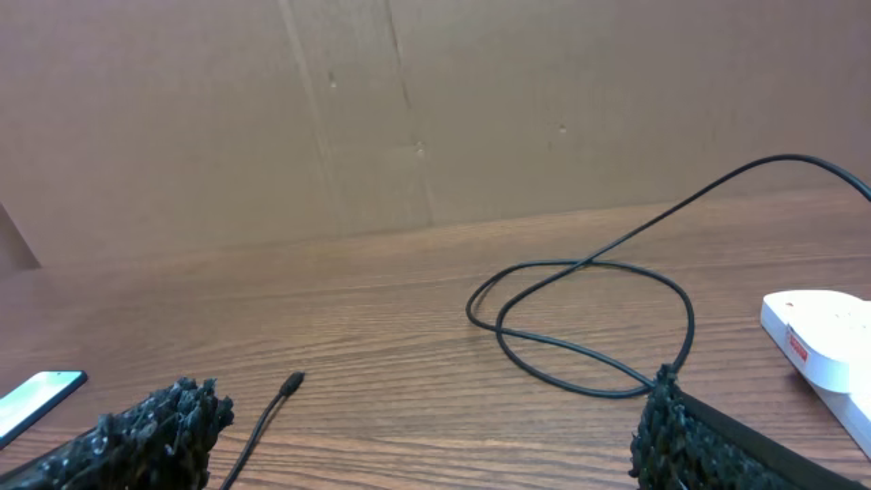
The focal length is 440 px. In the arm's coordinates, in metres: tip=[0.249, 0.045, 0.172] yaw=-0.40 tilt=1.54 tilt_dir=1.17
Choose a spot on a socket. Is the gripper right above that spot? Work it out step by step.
Socket: pixel (824, 327)
Where the gripper would land: below the picture
Error right in the picture ~ 0.218 m
Error up in the picture ~ 0.150 m
Picture right, in the arm's axes = (cos(yaw), sin(yaw)) = (cos(-0.40), sin(-0.40)) = (0.921, -0.389)
Picture up, in the arm's axes = (-sin(yaw), cos(yaw)) = (0.389, 0.921)
Move = error right * picture right + error up * picture up = 0.218 * (0.921, -0.389) + 0.150 * (0.389, 0.921) = (0.259, 0.053) m
Goal = tip + move = (0.249, 0.045) + (0.259, 0.053) = (0.508, 0.098) m
Length of the move = sqrt(0.259**2 + 0.053**2) = 0.264 m
Lined up (within 0.02 m)? 0.264 >= 0.02, so no
